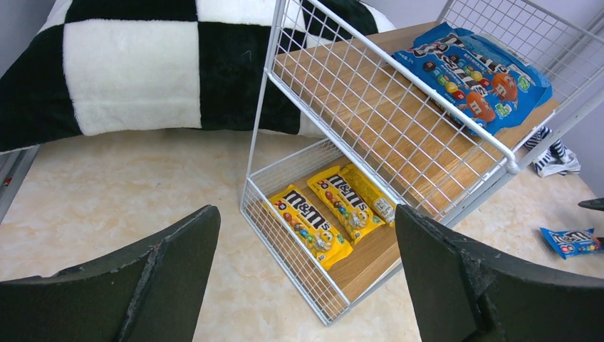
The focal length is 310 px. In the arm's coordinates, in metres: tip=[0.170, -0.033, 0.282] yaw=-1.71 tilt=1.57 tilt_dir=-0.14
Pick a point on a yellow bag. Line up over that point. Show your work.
Yellow bag: at (318, 233)
Going straight down, the gripper lands at: (246, 338)
Gap right in the picture ~ 0.079 m
Gap up in the picture ~ 0.128 m
Picture right, in the arm's axes = (cos(yaw), sin(yaw)) = (cos(-1.71), sin(-1.71)) = (-0.139, -0.990)
Picture up, in the arm's axes = (-sin(yaw), cos(yaw)) = (0.990, -0.139)
Move = gap right * picture right + gap up * picture up = 0.079 * (-0.139, -0.990) + 0.128 * (0.990, -0.139) = (0.116, -0.096) m
New position = tip + move = (0.170, -0.033) + (0.116, -0.096) = (0.286, -0.129) m
Distance to move = sqrt(0.116**2 + (-0.096)**2) = 0.151 m
Lined up to begin with (within 0.02 m)? 0.151 >= 0.02, so no
